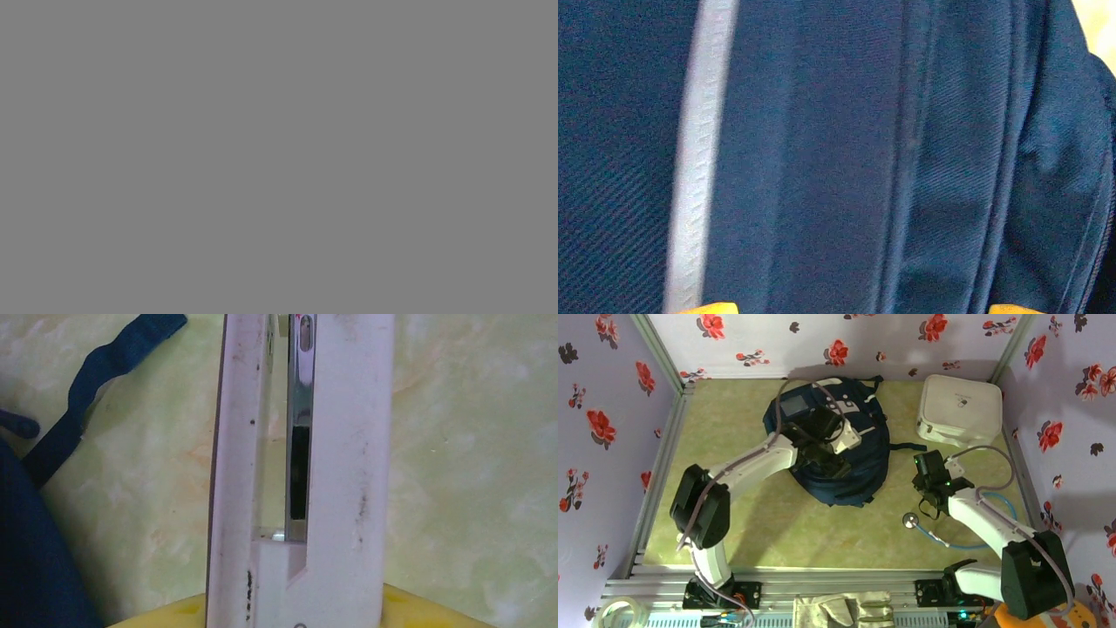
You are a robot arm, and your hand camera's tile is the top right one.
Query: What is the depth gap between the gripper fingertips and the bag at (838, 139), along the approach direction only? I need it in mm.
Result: 34 mm
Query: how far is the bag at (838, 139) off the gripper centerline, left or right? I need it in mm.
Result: left 7 mm
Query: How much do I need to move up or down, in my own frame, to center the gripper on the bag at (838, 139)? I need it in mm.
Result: up 28 mm
